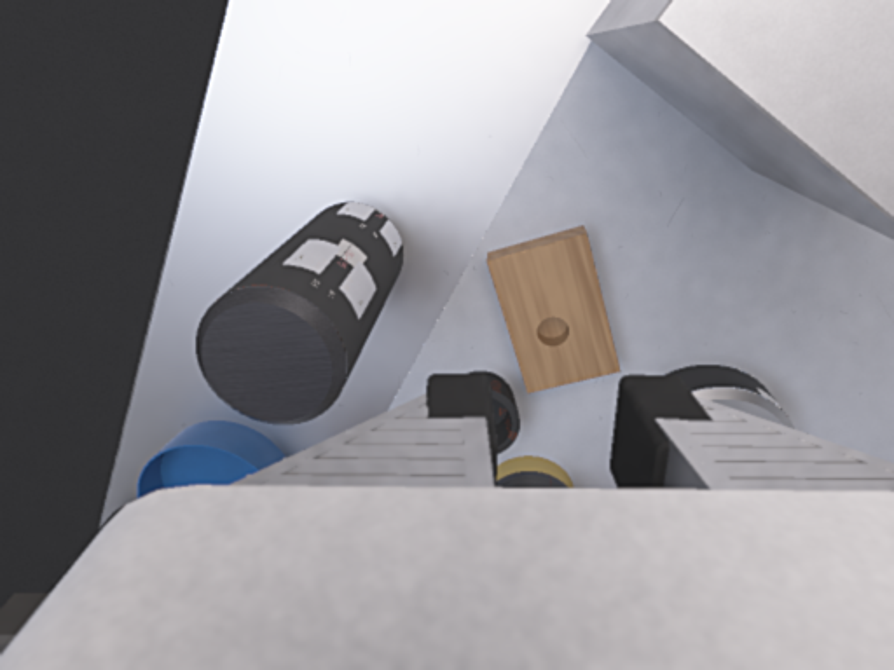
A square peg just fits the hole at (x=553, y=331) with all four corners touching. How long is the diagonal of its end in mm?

17 millimetres

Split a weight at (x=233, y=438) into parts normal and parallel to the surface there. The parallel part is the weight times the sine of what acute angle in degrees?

85°

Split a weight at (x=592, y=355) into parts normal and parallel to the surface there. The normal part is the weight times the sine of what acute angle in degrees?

90°

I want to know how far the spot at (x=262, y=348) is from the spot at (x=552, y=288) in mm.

158 millimetres

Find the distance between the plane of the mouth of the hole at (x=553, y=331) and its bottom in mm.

11 millimetres

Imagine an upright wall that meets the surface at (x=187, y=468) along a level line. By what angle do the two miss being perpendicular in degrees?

0°

